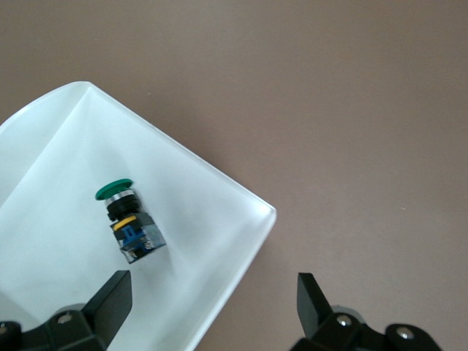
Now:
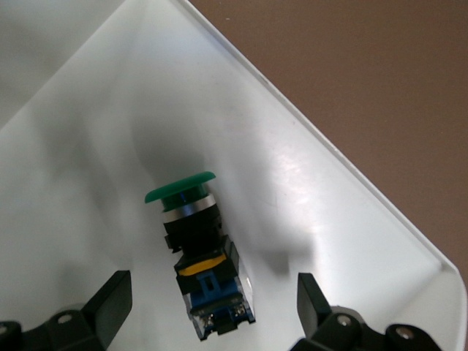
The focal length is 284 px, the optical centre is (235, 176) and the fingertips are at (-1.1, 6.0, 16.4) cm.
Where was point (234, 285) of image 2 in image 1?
[141, 231]
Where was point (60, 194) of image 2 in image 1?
[54, 208]
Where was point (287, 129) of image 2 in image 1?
[172, 151]
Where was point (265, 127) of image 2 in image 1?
[160, 151]
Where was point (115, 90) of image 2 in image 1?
[78, 149]
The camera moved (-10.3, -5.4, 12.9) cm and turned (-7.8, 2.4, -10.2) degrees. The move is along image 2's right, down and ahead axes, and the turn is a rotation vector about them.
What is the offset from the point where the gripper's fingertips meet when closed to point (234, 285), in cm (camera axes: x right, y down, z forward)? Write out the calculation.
In image 1: (141, 231)
Lens distortion: small
Corrected for the turn = (141, 231) rotated by (7.8, -2.4, 10.2) degrees = (124, 174)
Shift in y = 174 - 285 = -111 px
Pixels from centre = 174 - 176 = -2 px
Depth = (focal length * move down - pixels from centre * move ahead) / shift = (284 * (-5.4) - (-2) * 12.9) / (-111) = (-1533.6 - (-25.8)) / (-111) = -1507.8 / (-111) = 13.6 cm
Right of the camera = (x - centre x) * depth / focal length = (234 - 235) * 13.6 / 284 = 0.0 cm
Down from the camera = (y - centre y) * depth / focal length = (285 - 176) * 13.6 / 284 = 5.2 cm
Offset = (right, down, depth) - fingertips = (0.0, 5.2, 13.6) - (-1.1, 6.0, 16.4) = (1.1, -0.8, -2.8) cm
Between the fingers? maybe
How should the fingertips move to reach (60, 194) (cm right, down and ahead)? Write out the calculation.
In image 1: (54, 208)
Lens distortion: small
Corrected for the turn = (54, 208) rotated by (7.8, -2.4, 10.2) degrees = (37, 135)
Shift in y = 135 - 194 = -59 px
Pixels from centre = 135 - 176 = -41 px
Depth = (focal length * move down - pixels from centre * move ahead) / shift = (284 * (-5.4) - (-41) * 12.9) / (-59) = (-1533.6 - (-528.9)) / (-59) = -1004.7 / (-59) = 17.0 cm
Right of the camera ≈ -10.7 cm
Down from the camera ≈ 1.1 cm
Offset = (right, down, depth) - fingertips = (-10.7, 1.1, 17.0) - (-1.1, 6.0, 16.4) = (-9.6, -4.9, 0.6) cm
Between the fingers? no
